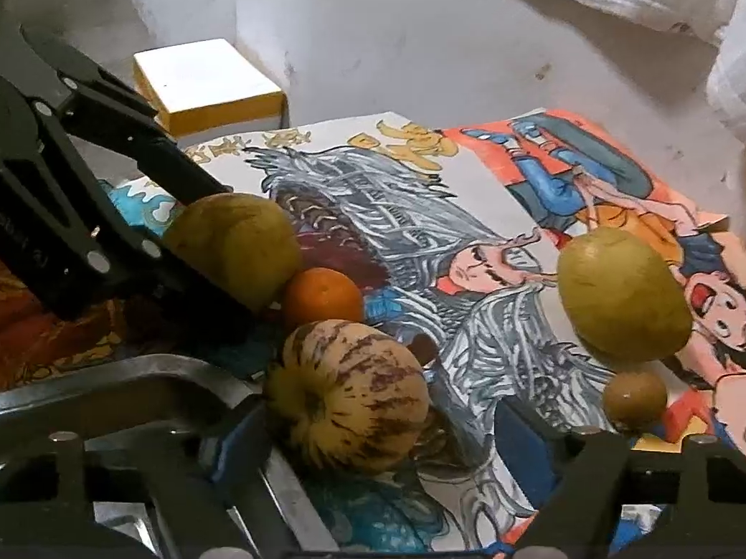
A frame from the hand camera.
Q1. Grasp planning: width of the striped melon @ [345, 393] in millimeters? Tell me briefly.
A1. 49 millimetres

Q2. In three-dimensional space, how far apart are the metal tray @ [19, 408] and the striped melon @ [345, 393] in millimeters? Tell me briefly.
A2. ~116 millimetres

